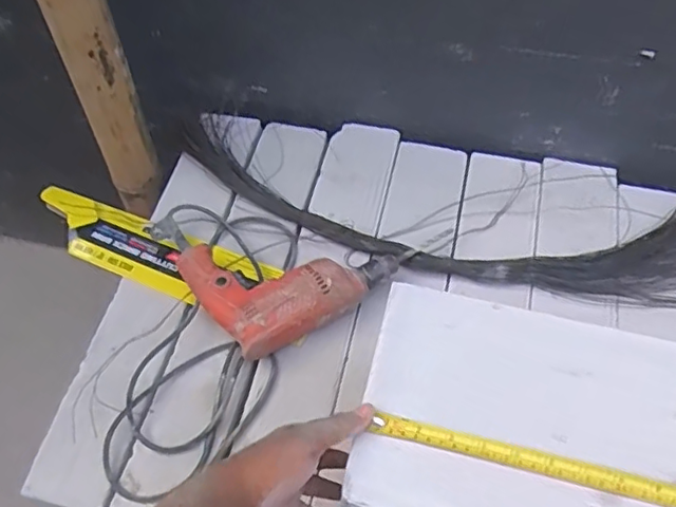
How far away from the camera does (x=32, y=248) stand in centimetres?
154.2

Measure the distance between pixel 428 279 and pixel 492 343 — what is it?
24.6cm

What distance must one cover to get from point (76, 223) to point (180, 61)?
0.263 metres

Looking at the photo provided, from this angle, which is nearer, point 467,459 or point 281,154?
point 467,459

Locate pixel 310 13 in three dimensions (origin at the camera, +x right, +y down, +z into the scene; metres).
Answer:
(-0.036, -0.307, 0.816)

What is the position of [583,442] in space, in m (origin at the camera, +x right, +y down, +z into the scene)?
(0.189, 0.146, 0.506)

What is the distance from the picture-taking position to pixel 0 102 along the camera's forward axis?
105.8cm

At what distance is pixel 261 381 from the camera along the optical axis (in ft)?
2.411

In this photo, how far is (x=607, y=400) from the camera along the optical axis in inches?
20.38

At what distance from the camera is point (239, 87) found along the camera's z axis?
92.5cm

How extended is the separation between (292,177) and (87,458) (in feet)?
1.451

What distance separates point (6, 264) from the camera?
5.069 ft

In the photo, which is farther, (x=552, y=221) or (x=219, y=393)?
(x=552, y=221)

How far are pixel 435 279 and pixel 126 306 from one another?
1.264 ft

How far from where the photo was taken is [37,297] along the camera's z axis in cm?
152.6

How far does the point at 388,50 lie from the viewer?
32.22 inches

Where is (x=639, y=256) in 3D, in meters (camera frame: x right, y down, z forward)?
(0.369, 0.003, 0.807)

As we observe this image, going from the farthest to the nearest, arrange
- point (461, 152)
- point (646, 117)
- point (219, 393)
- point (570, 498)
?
1. point (461, 152)
2. point (646, 117)
3. point (219, 393)
4. point (570, 498)

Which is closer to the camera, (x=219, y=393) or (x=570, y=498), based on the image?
(x=570, y=498)

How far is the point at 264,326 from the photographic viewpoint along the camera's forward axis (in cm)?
71.0

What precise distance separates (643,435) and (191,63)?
0.705 m

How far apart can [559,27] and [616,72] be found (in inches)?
3.49

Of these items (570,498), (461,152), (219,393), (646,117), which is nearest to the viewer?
(570,498)
